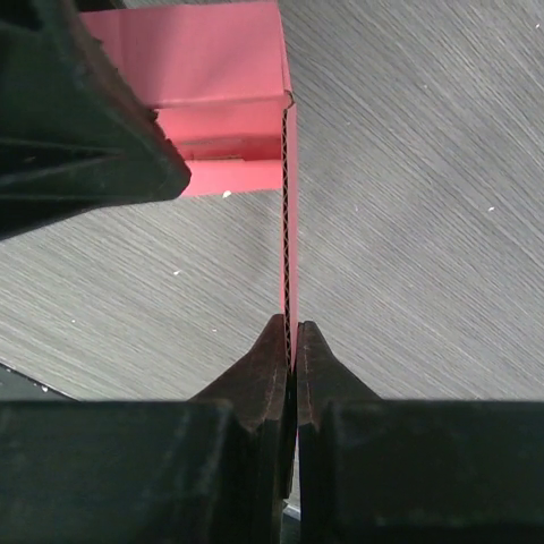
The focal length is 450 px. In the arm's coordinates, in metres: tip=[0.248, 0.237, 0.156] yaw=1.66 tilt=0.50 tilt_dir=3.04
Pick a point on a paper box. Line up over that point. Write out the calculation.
Paper box: pixel (209, 68)
Going straight down, the gripper lands at: (273, 217)
Error right in the picture ≈ -0.021 m
Error up in the picture ≈ 0.078 m
Picture right, in the arm's axes = (cos(yaw), sin(yaw)) = (cos(1.66), sin(1.66)) = (-0.089, 0.996)
Picture up, in the arm's axes = (-sin(yaw), cos(yaw)) = (-0.996, -0.089)
Move = error right · picture right + error up · picture up = -0.021 · (-0.089, 0.996) + 0.078 · (-0.996, -0.089) = (-0.076, -0.028) m
New position = tip + move = (0.248, 0.237) + (-0.076, -0.028) = (0.172, 0.209) m
Distance to move = √((-0.076)² + (-0.028)²) = 0.081 m
Lined up before moving (within 0.02 m)? 0.081 ≥ 0.02, so no
